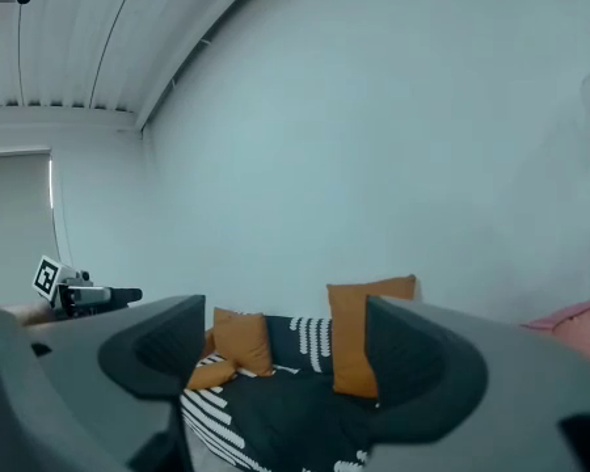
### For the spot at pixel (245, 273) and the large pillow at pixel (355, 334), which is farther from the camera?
The spot at pixel (245, 273)

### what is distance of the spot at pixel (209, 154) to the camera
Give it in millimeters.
1231 millimeters

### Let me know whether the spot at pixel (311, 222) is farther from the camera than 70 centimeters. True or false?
True

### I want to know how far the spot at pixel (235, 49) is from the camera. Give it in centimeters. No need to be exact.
92 centimeters

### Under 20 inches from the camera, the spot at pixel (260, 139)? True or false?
False

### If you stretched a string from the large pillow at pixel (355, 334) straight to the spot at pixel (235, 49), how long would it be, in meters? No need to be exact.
1.76 meters

